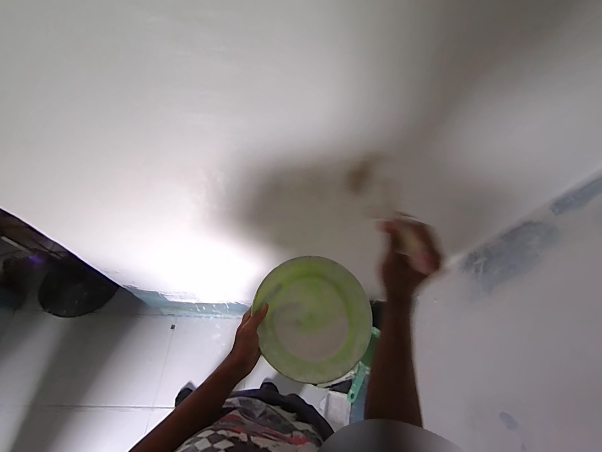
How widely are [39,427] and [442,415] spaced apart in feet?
5.351

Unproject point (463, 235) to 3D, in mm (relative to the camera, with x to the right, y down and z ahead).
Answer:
(402, 23, 633)

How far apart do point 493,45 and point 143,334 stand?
173.4cm

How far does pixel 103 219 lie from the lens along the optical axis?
2.803ft

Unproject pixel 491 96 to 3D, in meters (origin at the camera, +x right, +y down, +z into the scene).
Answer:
(0.376, -0.255, 0.504)

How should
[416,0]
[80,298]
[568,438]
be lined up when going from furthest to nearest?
[80,298] → [416,0] → [568,438]

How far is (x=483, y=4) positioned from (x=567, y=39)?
0.465ft

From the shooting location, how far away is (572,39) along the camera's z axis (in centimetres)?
40.1

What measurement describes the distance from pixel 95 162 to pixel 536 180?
108.6cm

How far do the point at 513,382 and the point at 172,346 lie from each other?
1404mm

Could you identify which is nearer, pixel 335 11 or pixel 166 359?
pixel 335 11

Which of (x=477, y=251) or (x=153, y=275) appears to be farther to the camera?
(x=153, y=275)

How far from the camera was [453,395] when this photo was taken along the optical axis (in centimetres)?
55.3

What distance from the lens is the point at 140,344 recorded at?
1.333m

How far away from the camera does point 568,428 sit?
0.353m

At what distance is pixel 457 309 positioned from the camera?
63.7cm

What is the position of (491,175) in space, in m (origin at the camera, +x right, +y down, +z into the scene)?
(0.410, -0.108, 0.552)

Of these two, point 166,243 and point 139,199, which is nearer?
point 139,199

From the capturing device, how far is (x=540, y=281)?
1.497 ft

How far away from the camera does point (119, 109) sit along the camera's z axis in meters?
0.725

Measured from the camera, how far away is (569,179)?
17.15 inches

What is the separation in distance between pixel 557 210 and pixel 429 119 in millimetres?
296

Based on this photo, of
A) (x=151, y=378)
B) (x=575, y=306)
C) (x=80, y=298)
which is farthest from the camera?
(x=80, y=298)
